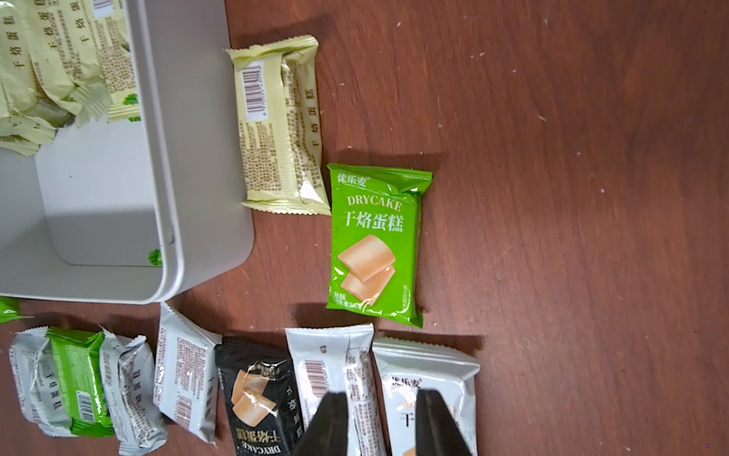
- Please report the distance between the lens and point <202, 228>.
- The depth is 185 millimeters.
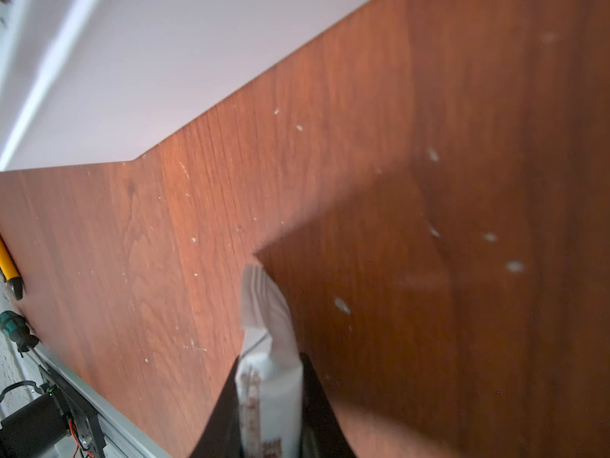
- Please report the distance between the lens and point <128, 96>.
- The depth is 65 millimeters.
